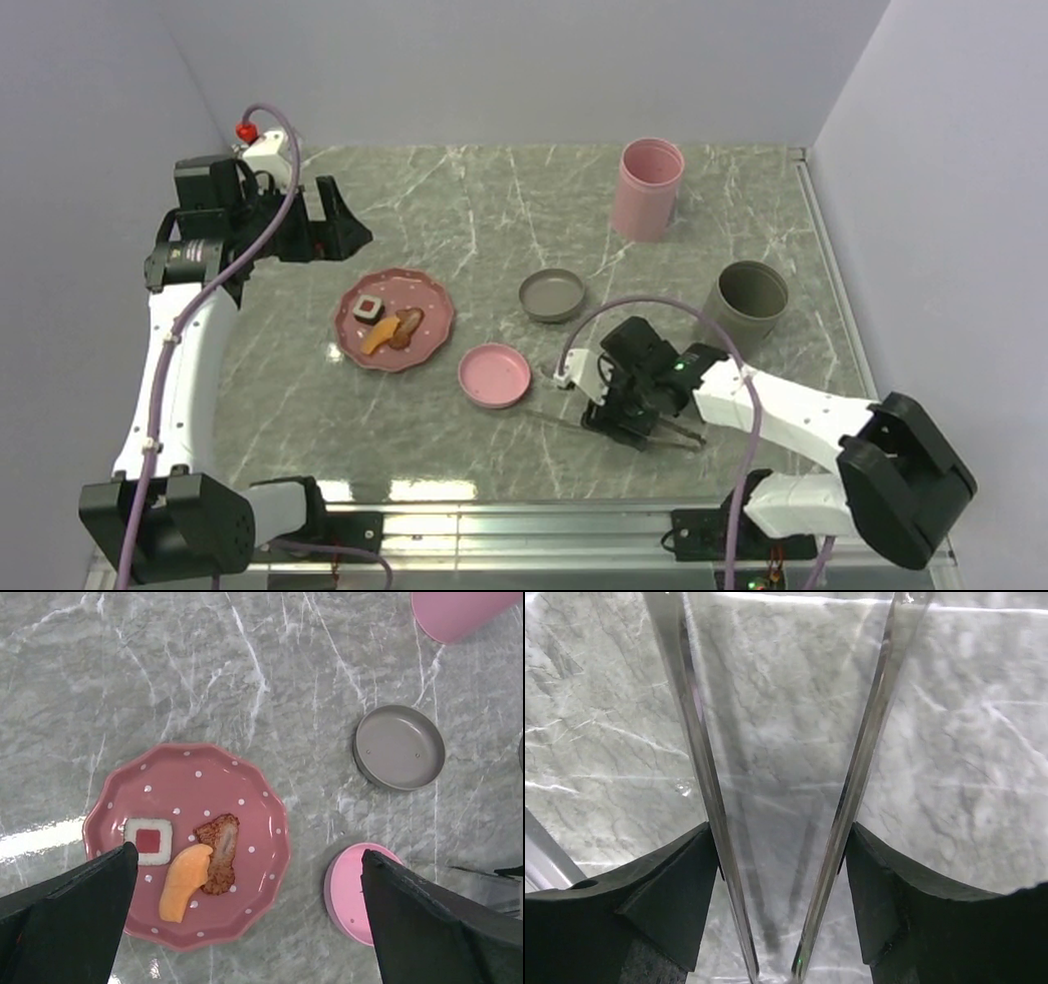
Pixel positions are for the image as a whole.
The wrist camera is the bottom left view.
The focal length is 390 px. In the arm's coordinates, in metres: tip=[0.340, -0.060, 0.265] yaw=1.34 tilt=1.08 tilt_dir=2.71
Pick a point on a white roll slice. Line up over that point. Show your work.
White roll slice: pixel (149, 840)
Spot straight below the gripper: (170, 867)
Gap right in the image ≈ -0.022 m
Gap up in the image ≈ 0.022 m
Image right, in the arm's axes = (cos(yaw), sin(yaw)) = (cos(1.34), sin(1.34)) = (0.229, 0.973)
Image up, in the arm's axes = (-sin(yaw), cos(yaw)) = (-0.973, 0.229)
Move = gap right × image right + gap up × image up = -0.022 × (0.229, 0.973) + 0.022 × (-0.973, 0.229) = (-0.026, -0.016) m
New position = tip + move = (0.340, -0.060) + (-0.026, -0.016) = (0.314, -0.076) m
Length of the move = √((-0.026)² + (-0.016)²) = 0.031 m
Lined up to begin with (within 0.02 m)? 0.031 ≥ 0.02, so no
